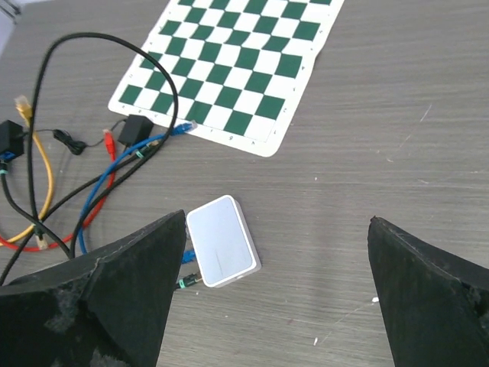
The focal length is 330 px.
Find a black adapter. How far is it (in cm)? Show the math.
Pixel: (138, 125)
Opposite edges: (130, 145), (142, 116)
Size in pixels = sqrt((142 - 130)**2 + (145 - 116)**2) = 31 px
Physical size ~ 5.1 cm
Distance = focal length * physical size / size in pixels = 330 * 5.1 / 31 = 54.3 cm
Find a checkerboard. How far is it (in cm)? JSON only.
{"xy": [235, 47], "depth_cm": 54.6}
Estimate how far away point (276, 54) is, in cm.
52.0
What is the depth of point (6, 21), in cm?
79.0
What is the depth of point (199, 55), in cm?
56.2
